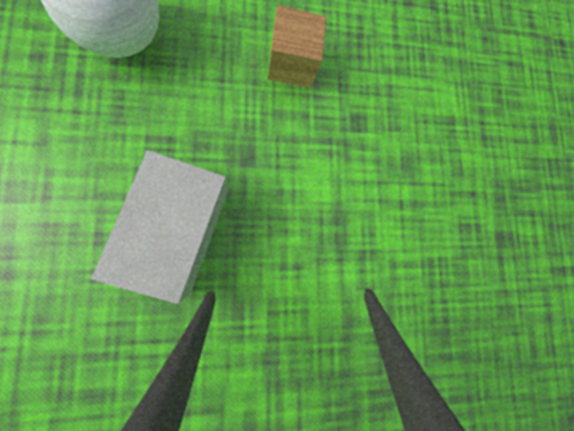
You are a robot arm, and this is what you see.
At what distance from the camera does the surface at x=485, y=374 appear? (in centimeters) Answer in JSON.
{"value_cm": 19.8}
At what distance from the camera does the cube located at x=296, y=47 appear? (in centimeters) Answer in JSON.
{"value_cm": 17.4}
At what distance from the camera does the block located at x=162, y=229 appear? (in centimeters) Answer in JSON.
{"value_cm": 14.6}
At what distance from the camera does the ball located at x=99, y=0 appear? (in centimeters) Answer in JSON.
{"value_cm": 14.2}
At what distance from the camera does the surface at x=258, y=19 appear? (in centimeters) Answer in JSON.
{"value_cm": 20.6}
